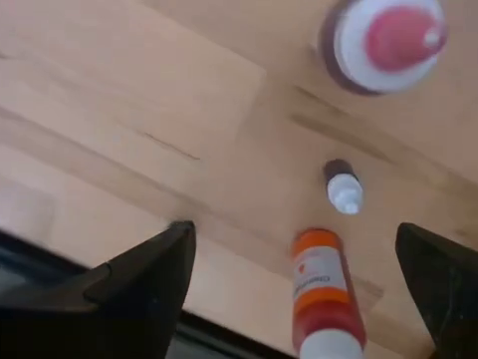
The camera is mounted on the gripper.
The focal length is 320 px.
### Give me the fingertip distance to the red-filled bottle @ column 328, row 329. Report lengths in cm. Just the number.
6.0

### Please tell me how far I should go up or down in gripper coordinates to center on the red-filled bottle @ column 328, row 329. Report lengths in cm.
5.7 down

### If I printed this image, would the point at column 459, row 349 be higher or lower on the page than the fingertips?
lower

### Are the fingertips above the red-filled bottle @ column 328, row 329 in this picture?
yes

